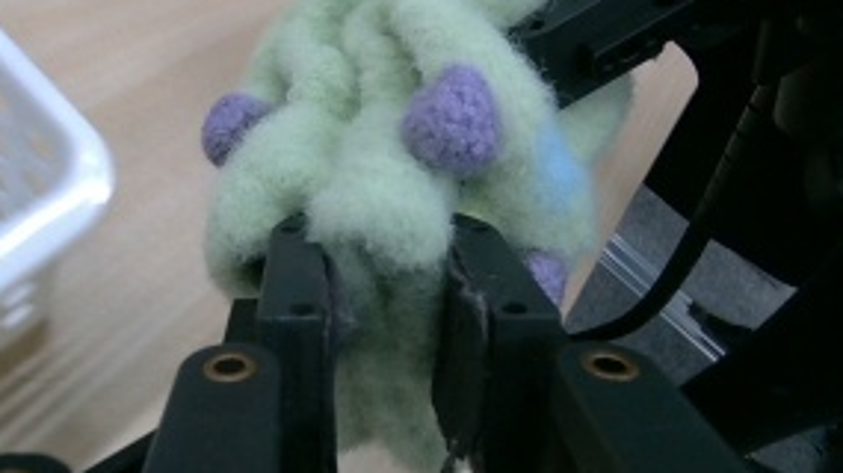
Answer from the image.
Give me the width of the purple bump at (451, 134), please.

About 1.4 cm

What's the depth of the fuzzy fabric at (391, 125) in this frame?

About 9.3 cm

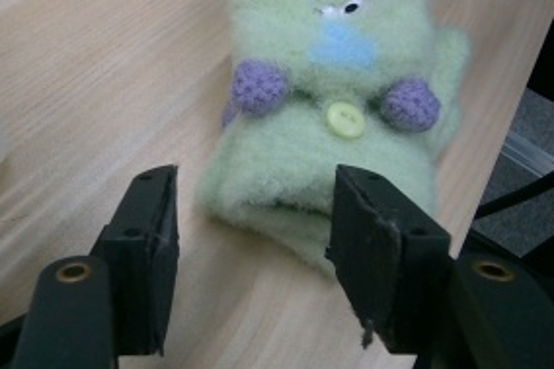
What's the depth of the purple bump at (410, 108) in this frame?

About 12.2 cm

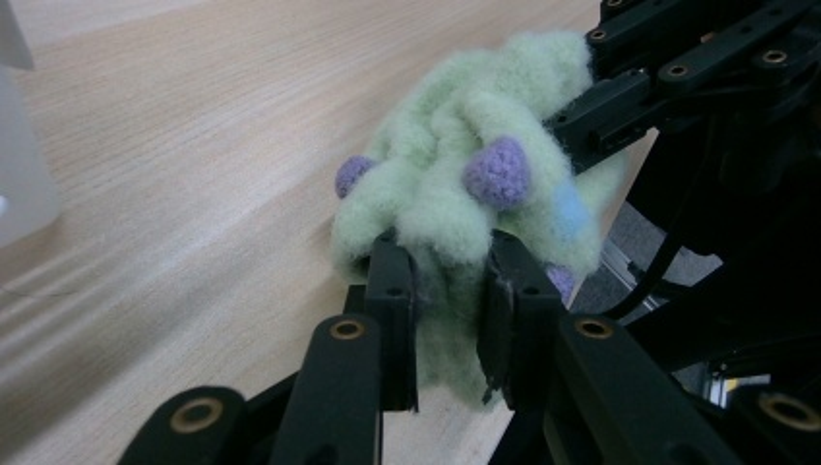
What's the depth of the purple bump at (496, 171) in this frame?

About 8.7 cm

